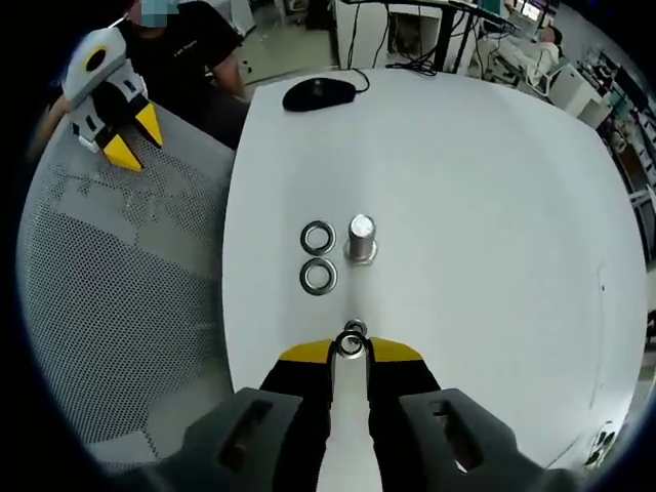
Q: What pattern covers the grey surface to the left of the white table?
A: Many small round holes
Q: What's the z-distance of the white counter located at <492, 205> from the camera? Roughly is fine.
A: about 209 mm
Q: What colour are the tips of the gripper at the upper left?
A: The tips of that gripper are yellow.
Q: What's the straight distance from the white counter located at <492, 205> over to the spot located at <360, 238>? Roughly is fine.
A: about 188 mm
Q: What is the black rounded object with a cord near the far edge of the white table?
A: A computer mouse
